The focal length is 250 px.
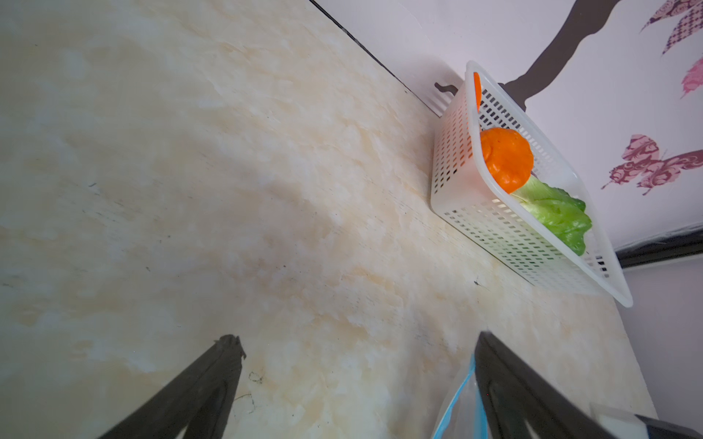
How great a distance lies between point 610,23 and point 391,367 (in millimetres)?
565

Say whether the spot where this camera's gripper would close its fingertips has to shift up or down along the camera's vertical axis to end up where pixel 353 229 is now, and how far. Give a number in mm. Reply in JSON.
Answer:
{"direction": "up", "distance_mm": 31}

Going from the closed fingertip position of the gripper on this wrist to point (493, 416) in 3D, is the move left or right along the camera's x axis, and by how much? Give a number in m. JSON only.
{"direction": "right", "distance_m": 0.048}

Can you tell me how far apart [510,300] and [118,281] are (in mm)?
451

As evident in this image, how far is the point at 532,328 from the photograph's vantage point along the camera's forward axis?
1.232 ft

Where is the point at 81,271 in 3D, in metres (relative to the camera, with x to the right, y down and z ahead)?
(-0.159, 0.034, 0.142)

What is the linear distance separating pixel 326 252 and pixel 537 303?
15.73 inches

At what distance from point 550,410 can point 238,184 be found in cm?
22.4

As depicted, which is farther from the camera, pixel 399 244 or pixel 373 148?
pixel 373 148

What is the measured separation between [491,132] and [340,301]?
24.1 cm

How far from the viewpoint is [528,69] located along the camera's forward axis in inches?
17.53

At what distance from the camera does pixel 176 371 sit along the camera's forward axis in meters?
0.147

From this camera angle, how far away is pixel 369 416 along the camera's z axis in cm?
19.7

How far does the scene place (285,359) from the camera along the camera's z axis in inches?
7.13

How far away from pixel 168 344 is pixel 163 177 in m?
0.110

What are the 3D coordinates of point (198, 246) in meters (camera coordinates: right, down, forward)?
(-0.114, 0.025, 0.179)

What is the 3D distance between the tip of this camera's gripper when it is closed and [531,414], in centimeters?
5.6

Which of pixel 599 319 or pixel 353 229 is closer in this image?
pixel 353 229

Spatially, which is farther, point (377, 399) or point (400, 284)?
point (400, 284)

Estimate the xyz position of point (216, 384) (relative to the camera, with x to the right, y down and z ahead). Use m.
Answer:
(-0.046, 0.054, 0.081)

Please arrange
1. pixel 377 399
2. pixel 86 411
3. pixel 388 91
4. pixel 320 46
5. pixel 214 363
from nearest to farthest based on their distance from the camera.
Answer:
pixel 214 363 → pixel 86 411 → pixel 377 399 → pixel 320 46 → pixel 388 91

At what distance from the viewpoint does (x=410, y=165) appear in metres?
0.370

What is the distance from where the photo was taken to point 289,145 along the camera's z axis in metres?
0.259

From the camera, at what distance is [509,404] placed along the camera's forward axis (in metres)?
0.076

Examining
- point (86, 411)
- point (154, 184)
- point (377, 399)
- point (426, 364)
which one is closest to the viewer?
point (86, 411)

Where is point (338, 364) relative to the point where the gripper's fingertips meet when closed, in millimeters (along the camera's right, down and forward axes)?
(-13, 68, 106)

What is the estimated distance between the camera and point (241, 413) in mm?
156
